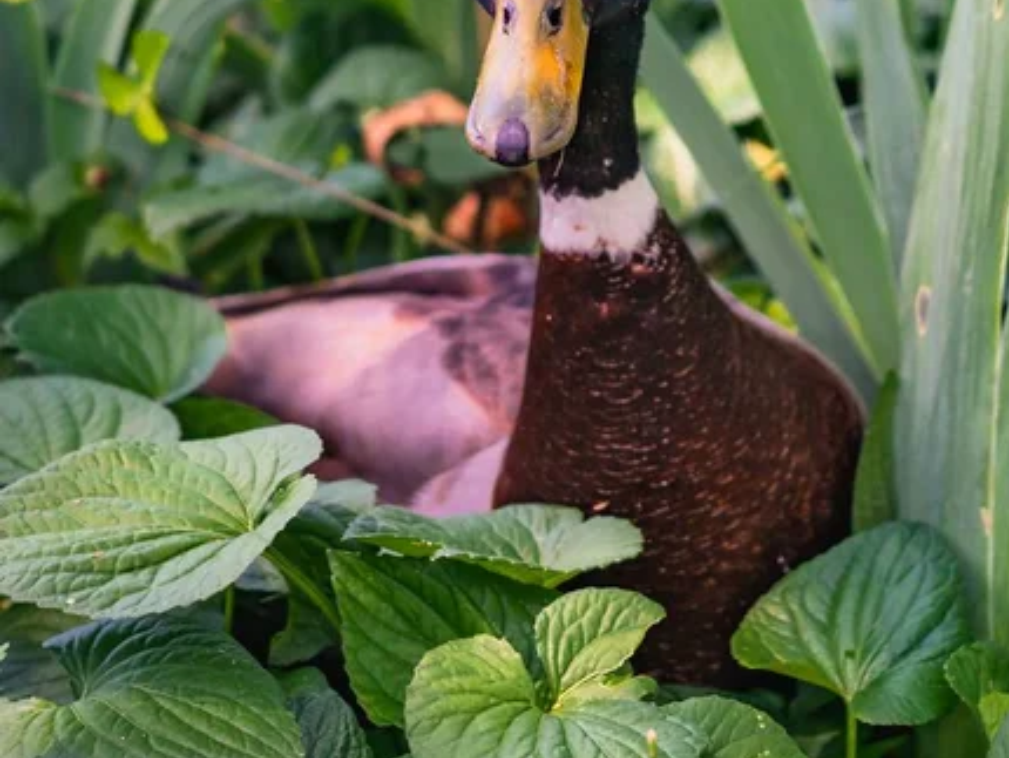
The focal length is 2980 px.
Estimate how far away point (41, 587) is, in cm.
67.1
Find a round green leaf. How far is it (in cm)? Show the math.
Pixel: (508, 540)
Edges: (350, 529), (639, 547)
Size in pixels = sqrt((639 - 350)**2 + (547 - 529)**2) = 290 px
Actual size ~ 6.9 cm
Depth = focal length * actual size / size in pixels = 2980 * 6.9 / 290 = 70.9 cm
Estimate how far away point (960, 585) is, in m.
0.738
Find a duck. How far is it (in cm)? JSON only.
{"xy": [571, 313], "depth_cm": 74.6}
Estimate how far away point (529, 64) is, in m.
0.683
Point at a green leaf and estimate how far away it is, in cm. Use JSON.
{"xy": [965, 231], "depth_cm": 73.7}
